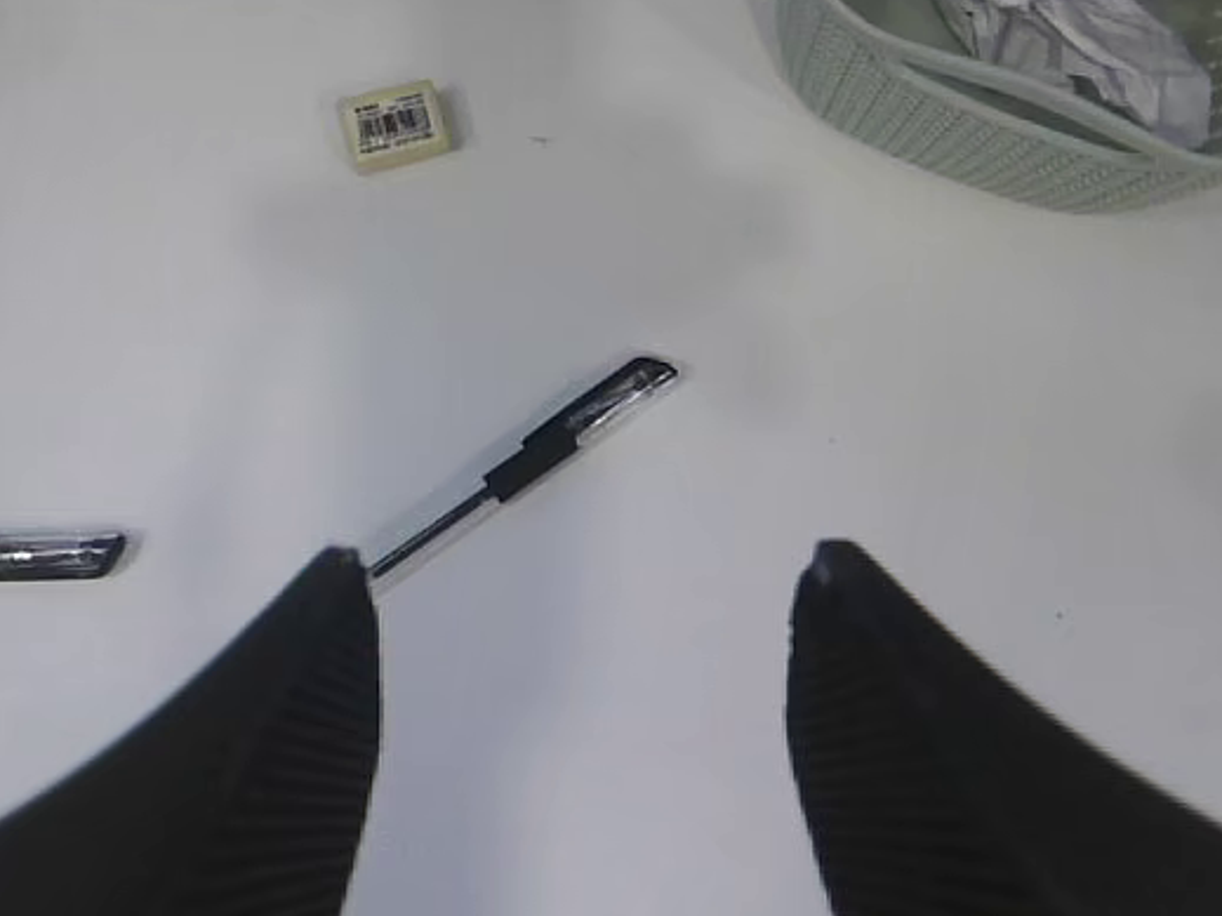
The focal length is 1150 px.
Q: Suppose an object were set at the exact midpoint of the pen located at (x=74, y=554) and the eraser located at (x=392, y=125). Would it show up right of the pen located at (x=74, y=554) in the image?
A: Yes
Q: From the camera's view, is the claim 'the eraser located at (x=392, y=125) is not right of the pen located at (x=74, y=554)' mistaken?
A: Yes
